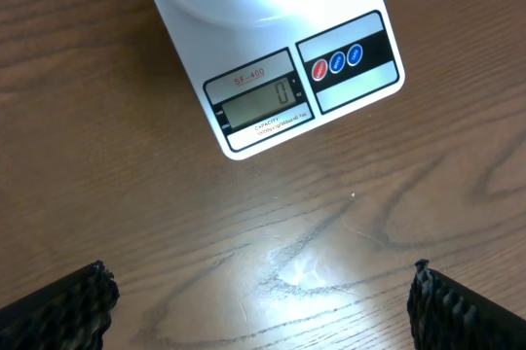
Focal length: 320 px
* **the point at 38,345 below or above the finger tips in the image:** below
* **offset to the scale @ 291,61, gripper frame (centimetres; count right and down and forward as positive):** 2, -5, 17
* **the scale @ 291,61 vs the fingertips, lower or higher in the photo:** higher
